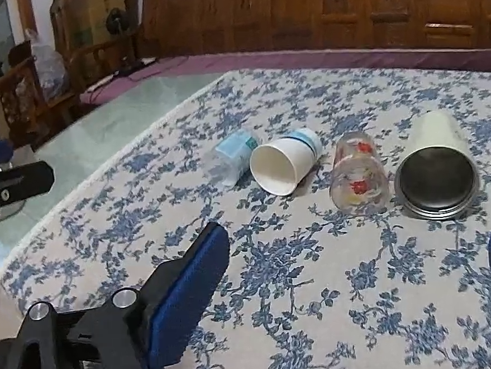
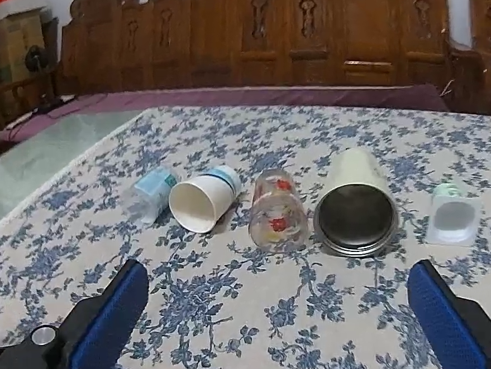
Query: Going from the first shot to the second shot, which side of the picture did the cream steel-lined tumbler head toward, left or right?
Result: left
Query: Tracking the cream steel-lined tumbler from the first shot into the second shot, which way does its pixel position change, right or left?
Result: left
